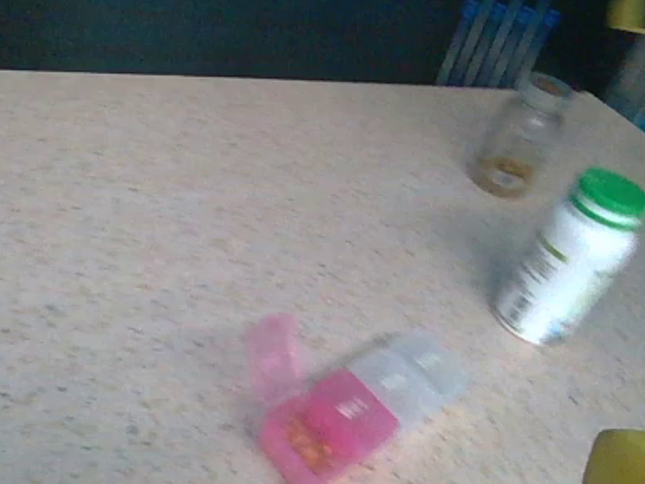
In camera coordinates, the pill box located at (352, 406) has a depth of 31.2 cm.
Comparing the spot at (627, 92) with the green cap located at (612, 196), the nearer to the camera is the green cap located at (612, 196).
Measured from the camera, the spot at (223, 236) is 41.7 cm away.
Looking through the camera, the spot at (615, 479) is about 9.1 cm away.
